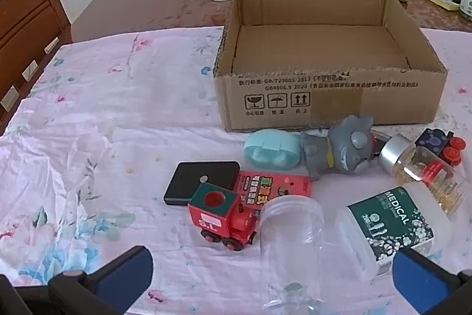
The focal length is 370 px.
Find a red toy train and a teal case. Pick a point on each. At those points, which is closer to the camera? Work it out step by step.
Red toy train: at (222, 218), depth: about 28.2 cm
Teal case: at (272, 149), depth: about 36.4 cm
Comparison: 28.2 < 36.4
Closer to the camera: red toy train
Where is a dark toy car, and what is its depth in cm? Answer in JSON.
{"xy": [441, 142], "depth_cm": 36.0}
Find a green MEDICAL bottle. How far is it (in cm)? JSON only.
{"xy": [393, 227], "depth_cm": 27.7}
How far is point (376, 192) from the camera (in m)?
0.352
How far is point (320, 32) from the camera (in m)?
0.546
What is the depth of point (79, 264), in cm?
29.7
